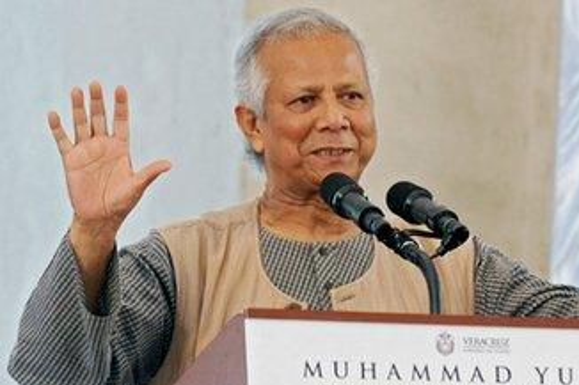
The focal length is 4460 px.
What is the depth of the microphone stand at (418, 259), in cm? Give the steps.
Edge pixels: (381, 225), (441, 311)
Real span parallel to the image plane ≈ 14.6 cm
Apparent span = √((441 - 381)² + (311 - 225)²) = 105 px
Depth = focal length × real span / apparent span = 4460 × 14.6 / 105 = 620.2 cm
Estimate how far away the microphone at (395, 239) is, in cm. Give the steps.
Edge pixels: (324, 178), (440, 300)
Real span parallel to the image plane ≈ 23.7 cm
Apparent span = √((440 - 324)² + (300 - 178)²) = 168 px
Depth = focal length × real span / apparent span = 4460 × 23.7 / 168 = 629.2 cm
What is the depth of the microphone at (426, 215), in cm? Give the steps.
Edge pixels: (395, 182), (457, 248)
Real span parallel to the image plane ≈ 12.9 cm
Apparent span = √((457 - 395)² + (248 - 182)²) = 91 px
Depth = focal length × real span / apparent span = 4460 × 12.9 / 91 = 632.2 cm
